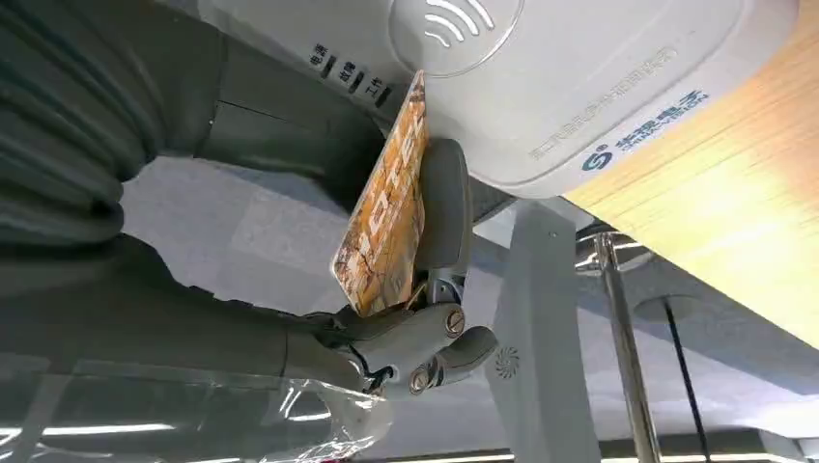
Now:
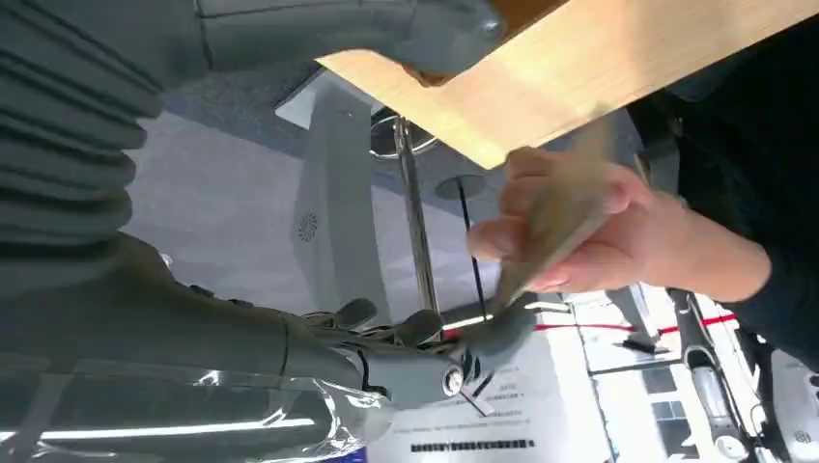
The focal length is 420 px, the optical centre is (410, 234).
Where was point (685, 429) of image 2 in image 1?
out of view
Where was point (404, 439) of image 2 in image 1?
out of view
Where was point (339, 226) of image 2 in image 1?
[545, 366]
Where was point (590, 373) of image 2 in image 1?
out of view
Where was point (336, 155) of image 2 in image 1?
[541, 281]
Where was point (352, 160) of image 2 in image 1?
[557, 286]
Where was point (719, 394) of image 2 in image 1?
out of view
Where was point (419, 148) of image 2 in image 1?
[623, 264]
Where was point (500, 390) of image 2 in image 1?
out of view
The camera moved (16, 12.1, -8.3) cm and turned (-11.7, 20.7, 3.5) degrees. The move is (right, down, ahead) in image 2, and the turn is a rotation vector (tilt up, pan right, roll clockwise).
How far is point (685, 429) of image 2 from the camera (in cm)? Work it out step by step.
In image 1: out of view, so can't triangulate
Depth ≈ 499.3 cm
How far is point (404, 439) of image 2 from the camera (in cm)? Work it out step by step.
In image 1: out of view, so can't triangulate
Depth ≈ 591.2 cm
